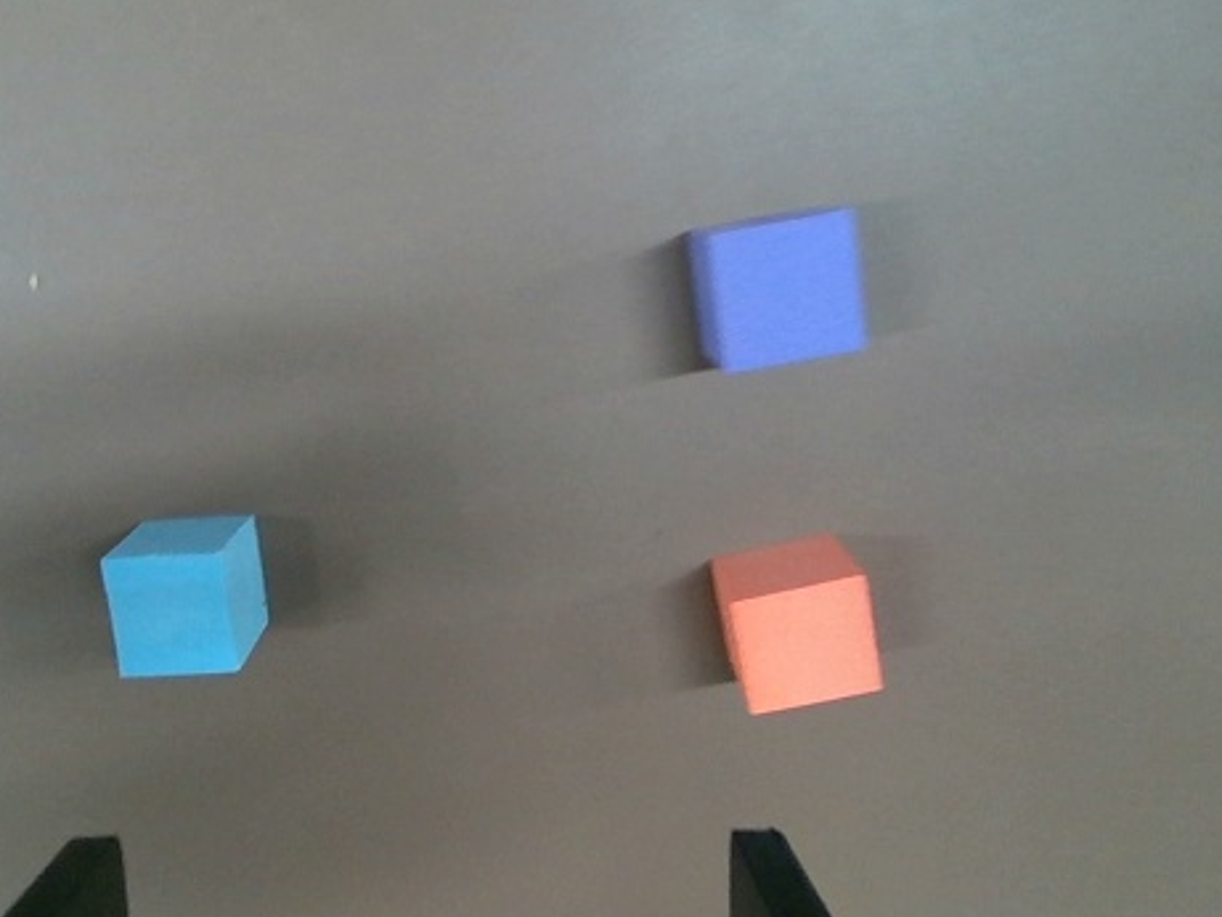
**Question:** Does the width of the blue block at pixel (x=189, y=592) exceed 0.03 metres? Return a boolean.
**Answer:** true

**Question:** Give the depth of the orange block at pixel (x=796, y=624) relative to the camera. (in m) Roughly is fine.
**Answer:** 0.47 metres

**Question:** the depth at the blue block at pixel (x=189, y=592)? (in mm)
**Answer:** 476 millimetres

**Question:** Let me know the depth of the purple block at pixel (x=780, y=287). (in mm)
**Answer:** 430 millimetres

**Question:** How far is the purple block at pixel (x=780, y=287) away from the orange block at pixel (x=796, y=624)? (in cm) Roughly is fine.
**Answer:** 16 centimetres

